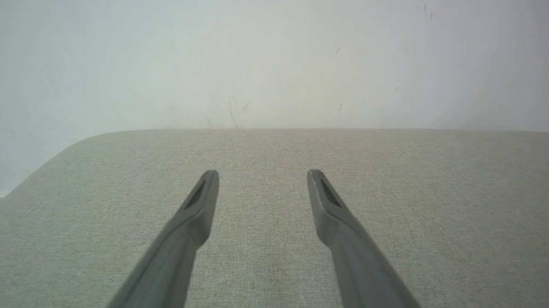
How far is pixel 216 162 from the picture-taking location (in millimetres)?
319

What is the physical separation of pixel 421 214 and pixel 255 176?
18.6 centimetres

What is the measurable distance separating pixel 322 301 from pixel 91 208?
25.1cm

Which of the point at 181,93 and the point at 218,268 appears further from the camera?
the point at 181,93

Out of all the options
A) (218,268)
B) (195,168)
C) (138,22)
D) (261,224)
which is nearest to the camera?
(218,268)

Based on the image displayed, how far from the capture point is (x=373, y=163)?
316mm

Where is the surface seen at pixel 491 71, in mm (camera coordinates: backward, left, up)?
(-519, -515, 196)

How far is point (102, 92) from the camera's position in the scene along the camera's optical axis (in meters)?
0.520

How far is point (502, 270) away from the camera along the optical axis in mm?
189

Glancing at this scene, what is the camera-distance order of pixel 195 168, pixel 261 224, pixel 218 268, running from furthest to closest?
pixel 195 168, pixel 261 224, pixel 218 268

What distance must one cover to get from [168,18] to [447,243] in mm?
558

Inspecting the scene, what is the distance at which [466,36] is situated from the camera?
0.471m

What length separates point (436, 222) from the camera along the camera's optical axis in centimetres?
23.0

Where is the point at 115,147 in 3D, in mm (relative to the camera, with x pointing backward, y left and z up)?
(-366, 261, 11)

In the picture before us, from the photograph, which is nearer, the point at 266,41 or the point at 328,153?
the point at 328,153

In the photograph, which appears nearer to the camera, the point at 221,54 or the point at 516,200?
the point at 516,200

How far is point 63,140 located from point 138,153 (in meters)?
0.450

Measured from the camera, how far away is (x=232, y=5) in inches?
16.70

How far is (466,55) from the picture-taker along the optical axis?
0.494 meters

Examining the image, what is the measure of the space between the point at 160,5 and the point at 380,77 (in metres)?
0.491

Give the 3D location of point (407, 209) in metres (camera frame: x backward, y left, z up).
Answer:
(-0.243, -0.140, -0.059)

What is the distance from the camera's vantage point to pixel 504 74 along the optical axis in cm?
52.3

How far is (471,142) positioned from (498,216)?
190mm
